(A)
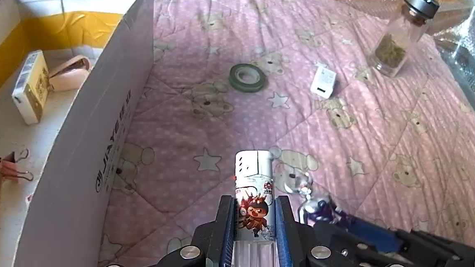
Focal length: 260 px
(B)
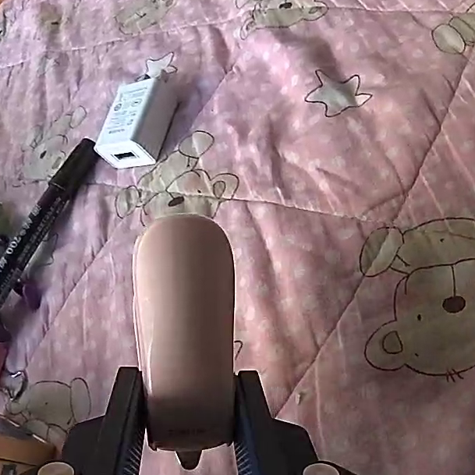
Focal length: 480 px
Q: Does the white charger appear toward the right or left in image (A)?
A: Right
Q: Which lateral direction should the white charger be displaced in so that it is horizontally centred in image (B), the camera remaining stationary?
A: Right
